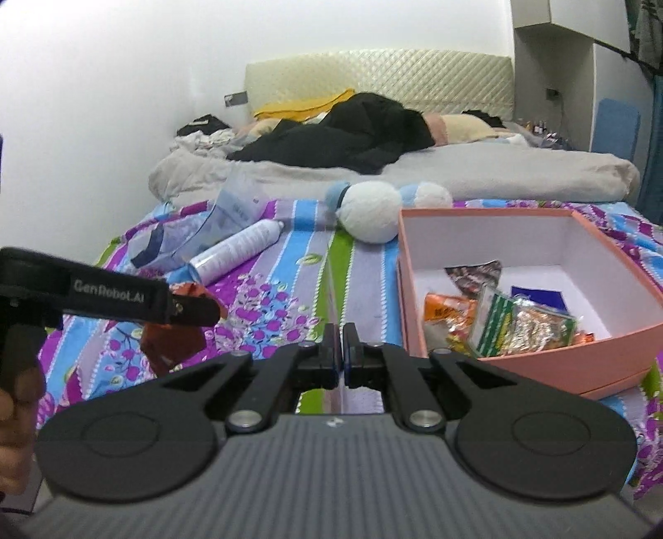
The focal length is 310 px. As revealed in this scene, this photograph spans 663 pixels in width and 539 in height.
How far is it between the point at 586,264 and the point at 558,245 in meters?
0.077

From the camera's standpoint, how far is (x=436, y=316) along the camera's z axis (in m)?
0.384

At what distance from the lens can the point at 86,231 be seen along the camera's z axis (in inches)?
40.66

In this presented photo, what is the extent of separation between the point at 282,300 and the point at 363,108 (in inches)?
30.40

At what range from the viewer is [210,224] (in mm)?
550

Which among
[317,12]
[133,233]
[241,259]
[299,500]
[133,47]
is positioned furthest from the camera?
[317,12]

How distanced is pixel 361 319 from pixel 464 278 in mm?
159

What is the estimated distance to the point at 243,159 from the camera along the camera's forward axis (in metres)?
0.909

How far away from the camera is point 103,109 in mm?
1048

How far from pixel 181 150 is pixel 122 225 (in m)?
0.625

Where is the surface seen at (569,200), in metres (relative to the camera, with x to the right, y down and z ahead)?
(0.671, -0.163, 0.692)

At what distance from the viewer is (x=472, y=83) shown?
164.4cm

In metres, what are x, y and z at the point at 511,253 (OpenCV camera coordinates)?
(0.311, -0.007, 0.484)

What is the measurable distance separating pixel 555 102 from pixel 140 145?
273.1 cm

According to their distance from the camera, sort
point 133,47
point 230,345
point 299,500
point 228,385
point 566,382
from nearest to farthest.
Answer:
point 299,500 < point 228,385 < point 566,382 < point 230,345 < point 133,47

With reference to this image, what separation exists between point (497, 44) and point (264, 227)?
2109 mm

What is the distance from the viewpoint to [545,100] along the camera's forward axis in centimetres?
162.5

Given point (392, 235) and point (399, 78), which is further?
point (399, 78)

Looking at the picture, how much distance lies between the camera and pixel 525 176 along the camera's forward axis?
719mm

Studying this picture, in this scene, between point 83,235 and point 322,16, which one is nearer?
point 83,235

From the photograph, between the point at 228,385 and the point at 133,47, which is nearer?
the point at 228,385

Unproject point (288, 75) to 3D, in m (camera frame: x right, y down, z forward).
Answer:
(-0.310, -1.176, 1.737)

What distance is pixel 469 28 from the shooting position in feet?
4.963
